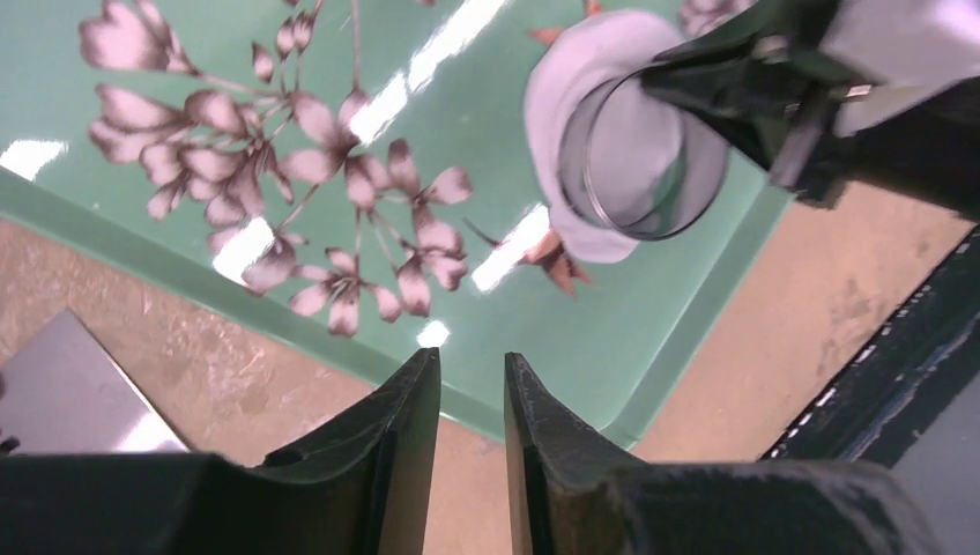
Query: Is the green tray seen at (607,340) found on the right side of the jaws from the camera's view? Answer in JSON.
Result: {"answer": true}
Query: Along the approach vector, what's the offset from the TCP to the green tray seen at (607,340)? Use metres. Answer in JSON.
Result: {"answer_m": 0.087}
